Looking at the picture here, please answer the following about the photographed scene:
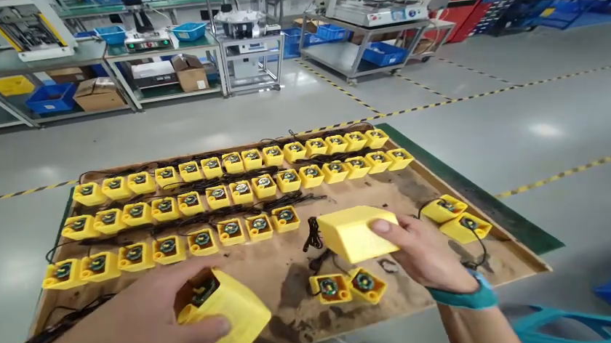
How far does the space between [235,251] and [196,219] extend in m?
0.160

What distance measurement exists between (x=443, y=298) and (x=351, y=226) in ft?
0.491

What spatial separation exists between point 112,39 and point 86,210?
8.364ft

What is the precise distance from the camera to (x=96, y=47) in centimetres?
175.0

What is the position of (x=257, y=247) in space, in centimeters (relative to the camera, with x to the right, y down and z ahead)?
(-13.1, 26.4, 61.0)

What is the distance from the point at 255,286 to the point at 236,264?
77 mm

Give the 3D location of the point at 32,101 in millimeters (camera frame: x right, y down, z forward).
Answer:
(-3201, -1077, 1940)

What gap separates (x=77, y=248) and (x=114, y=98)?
2.307 meters

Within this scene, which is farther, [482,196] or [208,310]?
[482,196]

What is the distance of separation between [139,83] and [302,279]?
296.5cm

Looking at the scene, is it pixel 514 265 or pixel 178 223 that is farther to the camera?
pixel 514 265

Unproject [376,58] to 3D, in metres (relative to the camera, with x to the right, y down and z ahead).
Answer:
(0.845, -1.863, 2.957)

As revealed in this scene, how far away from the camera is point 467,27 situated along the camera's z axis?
3.854m

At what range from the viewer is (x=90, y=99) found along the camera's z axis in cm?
183.7

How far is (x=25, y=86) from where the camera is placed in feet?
6.600

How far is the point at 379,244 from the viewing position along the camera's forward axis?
29.0 centimetres

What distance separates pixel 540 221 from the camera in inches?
62.54

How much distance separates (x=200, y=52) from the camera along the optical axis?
2341 millimetres

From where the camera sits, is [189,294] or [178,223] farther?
[178,223]

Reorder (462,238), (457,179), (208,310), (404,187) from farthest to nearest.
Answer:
(457,179) → (404,187) → (462,238) → (208,310)

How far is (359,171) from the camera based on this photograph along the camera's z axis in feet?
2.547

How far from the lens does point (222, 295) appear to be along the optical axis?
21.2 cm

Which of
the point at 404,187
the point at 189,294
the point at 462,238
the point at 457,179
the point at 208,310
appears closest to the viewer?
the point at 208,310
